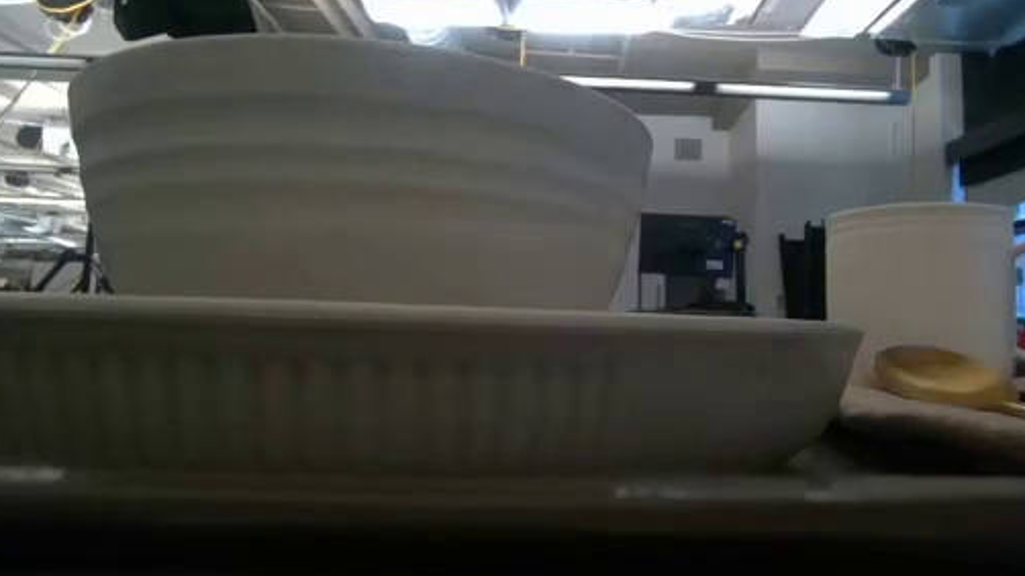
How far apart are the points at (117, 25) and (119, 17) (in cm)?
1.5
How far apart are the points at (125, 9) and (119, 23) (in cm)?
1.9
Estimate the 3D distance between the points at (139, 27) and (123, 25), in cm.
2.4
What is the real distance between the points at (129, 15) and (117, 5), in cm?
0.8
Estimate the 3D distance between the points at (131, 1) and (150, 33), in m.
0.02
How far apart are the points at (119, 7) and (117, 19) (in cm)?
1.8
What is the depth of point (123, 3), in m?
0.40
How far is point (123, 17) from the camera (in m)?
0.40
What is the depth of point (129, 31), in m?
0.41
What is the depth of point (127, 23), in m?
0.41
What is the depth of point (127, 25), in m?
0.41
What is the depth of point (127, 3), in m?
0.40
